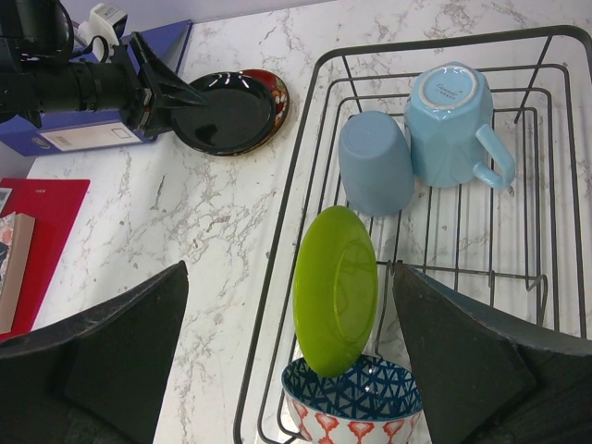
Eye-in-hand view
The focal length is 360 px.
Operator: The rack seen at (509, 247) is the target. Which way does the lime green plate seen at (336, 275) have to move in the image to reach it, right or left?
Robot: right
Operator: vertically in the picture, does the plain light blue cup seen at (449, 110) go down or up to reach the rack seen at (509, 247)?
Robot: down
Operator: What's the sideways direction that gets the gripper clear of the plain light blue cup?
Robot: left
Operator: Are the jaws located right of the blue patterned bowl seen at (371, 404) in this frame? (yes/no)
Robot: No
